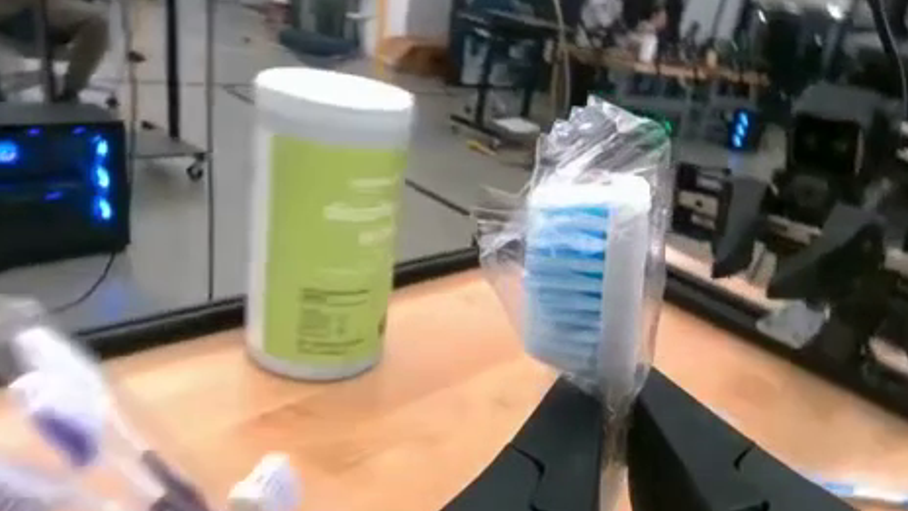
(1) I'd like to know the width of the toothbrush at (586,257).
Solution: 1.8 cm
(2) What's the span of the toothbrush at (586,257) along its longest direction?
Solution: 3.1 cm
(3) How far does the camera sit from the toothbrush at (586,257)?
Solution: 9.4 cm
